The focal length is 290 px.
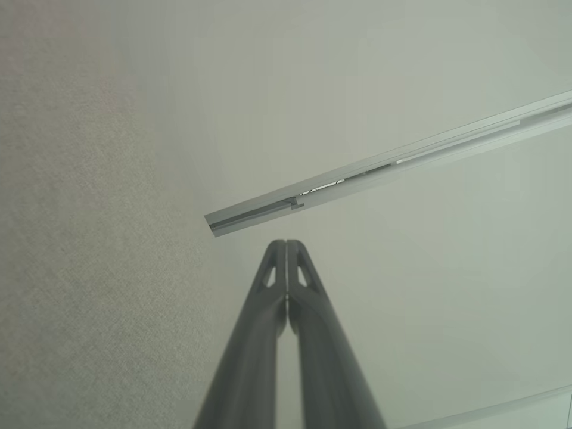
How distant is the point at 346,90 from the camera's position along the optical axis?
0.633m

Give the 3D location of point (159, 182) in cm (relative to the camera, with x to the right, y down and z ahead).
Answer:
(-13.9, -3.5, 32.3)

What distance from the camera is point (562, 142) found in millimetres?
674

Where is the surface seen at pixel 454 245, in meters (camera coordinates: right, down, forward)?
(0.457, 0.083, 0.774)

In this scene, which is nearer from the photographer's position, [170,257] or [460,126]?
[170,257]

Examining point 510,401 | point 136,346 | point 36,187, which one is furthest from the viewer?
point 510,401

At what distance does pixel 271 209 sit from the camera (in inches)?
29.73

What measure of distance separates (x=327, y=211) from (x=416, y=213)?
9.06 inches

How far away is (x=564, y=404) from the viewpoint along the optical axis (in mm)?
1001

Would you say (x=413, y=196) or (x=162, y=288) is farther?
(x=413, y=196)

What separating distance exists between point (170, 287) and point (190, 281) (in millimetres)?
40

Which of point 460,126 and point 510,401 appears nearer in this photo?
point 460,126

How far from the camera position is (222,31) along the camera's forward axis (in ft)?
1.945

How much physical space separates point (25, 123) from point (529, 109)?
2.868ft

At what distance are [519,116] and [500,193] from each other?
0.185 metres

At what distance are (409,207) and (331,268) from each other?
10.28 inches

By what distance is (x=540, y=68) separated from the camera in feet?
2.006

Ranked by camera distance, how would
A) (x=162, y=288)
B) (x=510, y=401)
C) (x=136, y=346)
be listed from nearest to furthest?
(x=136, y=346) < (x=162, y=288) < (x=510, y=401)

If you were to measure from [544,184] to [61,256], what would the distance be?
0.960 meters

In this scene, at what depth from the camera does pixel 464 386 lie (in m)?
0.958

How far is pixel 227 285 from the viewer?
1.296 ft

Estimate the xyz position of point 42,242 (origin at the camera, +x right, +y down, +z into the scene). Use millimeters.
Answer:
(-143, 16, 167)

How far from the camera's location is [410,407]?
3.264ft
